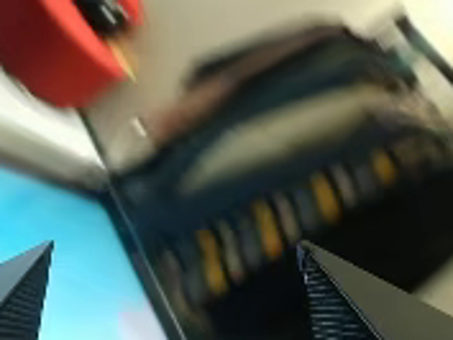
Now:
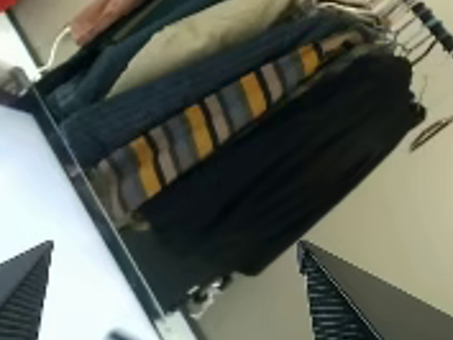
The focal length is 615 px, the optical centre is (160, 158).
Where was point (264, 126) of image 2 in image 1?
[337, 231]
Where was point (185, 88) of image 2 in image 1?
[257, 188]
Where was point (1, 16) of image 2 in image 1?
[71, 112]
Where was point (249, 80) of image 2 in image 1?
[322, 184]
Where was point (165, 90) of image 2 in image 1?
[236, 190]
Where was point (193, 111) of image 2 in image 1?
[264, 211]
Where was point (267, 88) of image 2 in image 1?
[341, 192]
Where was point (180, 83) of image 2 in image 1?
[252, 183]
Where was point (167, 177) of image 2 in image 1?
[236, 278]
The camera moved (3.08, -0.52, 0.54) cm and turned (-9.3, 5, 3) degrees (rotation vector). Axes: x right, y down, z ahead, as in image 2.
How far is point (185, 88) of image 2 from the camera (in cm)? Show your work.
In image 1: (257, 188)
Lens distortion: small
Corrected for the turn = (257, 188) rotated by (9.3, -5, -3) degrees = (202, 84)
Parallax in x = 202 - 185 = 17 px
Pixels from centre = 202 - 160 = 42 px
Depth = (focal length * move right - pixels from centre * move ahead) / parallax = (615 * 3.08 - 42 * 0.54) / 17 = (1894.2 - 22.68) / 17 = 1871.52 / 17 = 110.1 cm
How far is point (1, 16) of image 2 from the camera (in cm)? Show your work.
In image 1: (71, 112)
Lens distortion: small
Corrected for the turn = (71, 112) rotated by (9.3, -5, -3) degrees = (7, 14)
Parallax in x = 7 - 1 = 6 px, too small to triangulate
Depth: about 290.6 cm
